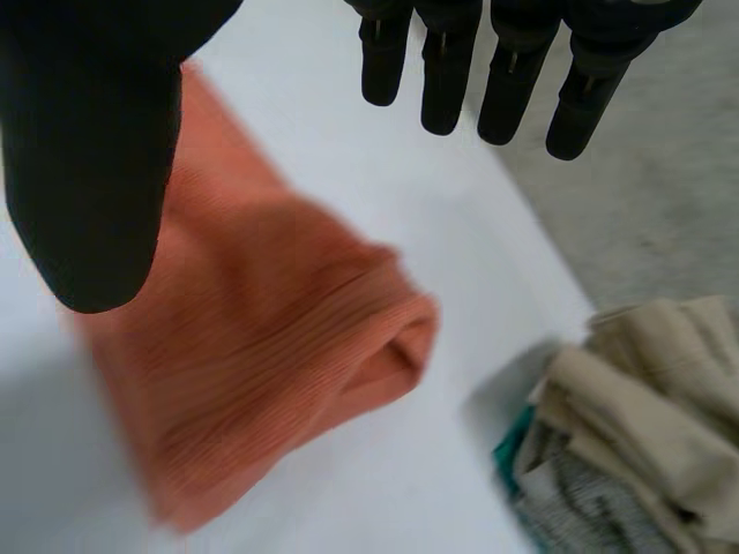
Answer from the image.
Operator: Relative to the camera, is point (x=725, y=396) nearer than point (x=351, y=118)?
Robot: Yes
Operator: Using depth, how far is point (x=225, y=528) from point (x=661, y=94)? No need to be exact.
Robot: 0.66 meters
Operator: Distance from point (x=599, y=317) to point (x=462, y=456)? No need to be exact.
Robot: 0.13 meters
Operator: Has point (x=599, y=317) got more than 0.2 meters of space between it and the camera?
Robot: Yes
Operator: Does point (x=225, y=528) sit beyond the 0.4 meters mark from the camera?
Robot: No
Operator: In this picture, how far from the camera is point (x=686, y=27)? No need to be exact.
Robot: 0.53 meters
